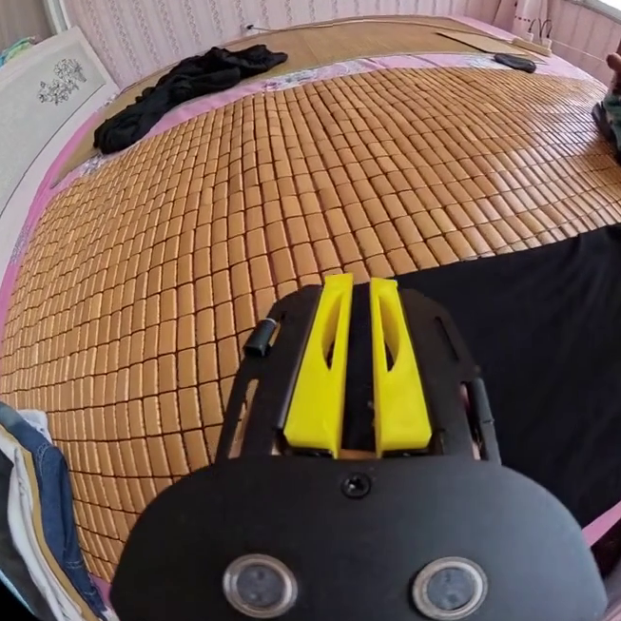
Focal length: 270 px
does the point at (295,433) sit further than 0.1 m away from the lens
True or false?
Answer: false
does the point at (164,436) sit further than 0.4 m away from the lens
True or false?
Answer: false
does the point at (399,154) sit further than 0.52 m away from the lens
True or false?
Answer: false
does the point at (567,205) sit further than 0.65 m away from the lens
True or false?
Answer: false
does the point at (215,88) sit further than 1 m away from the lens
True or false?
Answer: false
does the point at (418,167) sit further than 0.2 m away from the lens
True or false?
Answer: true
